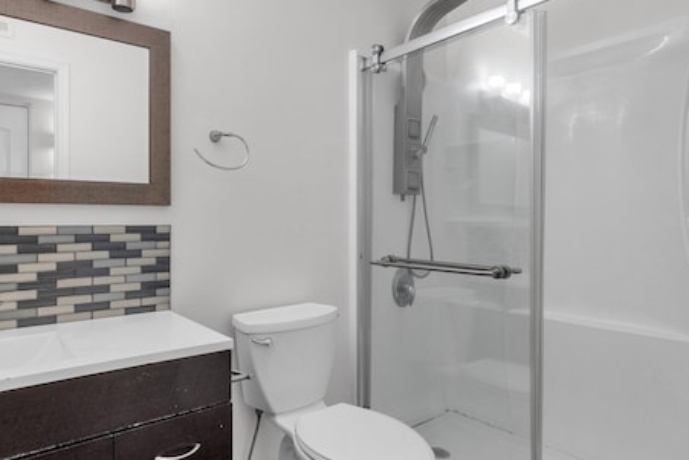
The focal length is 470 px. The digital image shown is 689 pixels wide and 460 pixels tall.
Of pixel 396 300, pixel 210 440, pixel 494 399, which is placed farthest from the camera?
pixel 396 300

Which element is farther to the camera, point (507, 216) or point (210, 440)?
point (507, 216)

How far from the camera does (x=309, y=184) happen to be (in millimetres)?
2129

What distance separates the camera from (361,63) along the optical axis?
229 cm

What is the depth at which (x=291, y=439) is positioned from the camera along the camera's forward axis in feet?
5.68

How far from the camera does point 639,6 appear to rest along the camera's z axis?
7.08ft

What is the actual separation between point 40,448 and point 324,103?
1.70 meters

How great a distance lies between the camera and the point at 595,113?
7.43 feet

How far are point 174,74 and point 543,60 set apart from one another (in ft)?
4.19

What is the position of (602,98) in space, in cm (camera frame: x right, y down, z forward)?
(114, -59, 224)

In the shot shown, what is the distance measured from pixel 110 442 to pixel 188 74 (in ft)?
4.11

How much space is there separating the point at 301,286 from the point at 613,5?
1.87 meters

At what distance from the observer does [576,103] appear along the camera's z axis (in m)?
2.32

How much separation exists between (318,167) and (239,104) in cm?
48

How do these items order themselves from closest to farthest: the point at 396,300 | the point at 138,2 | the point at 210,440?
the point at 210,440, the point at 138,2, the point at 396,300

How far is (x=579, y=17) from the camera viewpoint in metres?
2.34

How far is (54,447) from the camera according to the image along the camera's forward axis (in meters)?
1.01

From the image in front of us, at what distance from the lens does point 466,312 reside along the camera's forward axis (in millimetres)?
2028

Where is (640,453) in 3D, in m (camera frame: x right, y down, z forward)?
(1.19, 0.91, 2.10)

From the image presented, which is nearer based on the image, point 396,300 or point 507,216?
point 507,216

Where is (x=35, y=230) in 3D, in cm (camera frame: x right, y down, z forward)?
(-95, 0, 136)

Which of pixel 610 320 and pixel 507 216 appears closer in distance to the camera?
pixel 507 216

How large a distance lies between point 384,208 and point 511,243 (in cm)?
67
